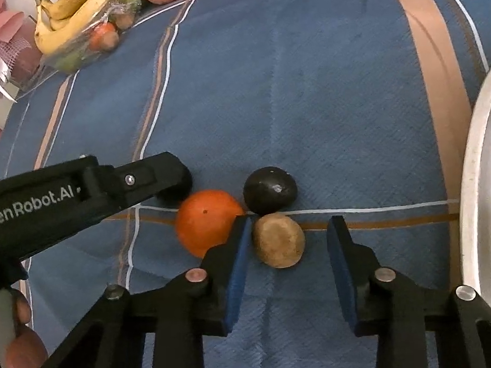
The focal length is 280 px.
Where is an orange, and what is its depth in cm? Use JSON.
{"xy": [204, 226], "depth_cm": 12.0}
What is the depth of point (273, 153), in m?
0.150
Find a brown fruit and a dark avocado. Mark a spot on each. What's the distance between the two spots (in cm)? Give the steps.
Brown fruit: pixel (279, 239), depth ~ 11.4 cm
Dark avocado: pixel (269, 191), depth ~ 12.5 cm
Offset in the image plane ~ 2.0 cm
Depth offset = 12.5 - 11.4 = 1.1 cm
Straight-line distance = sqrt(offset in the image plane**2 + depth offset**2) = sqrt(2.0**2 + 1.1**2) = 2.3 cm
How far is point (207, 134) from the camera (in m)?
0.170
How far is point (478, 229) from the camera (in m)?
0.082
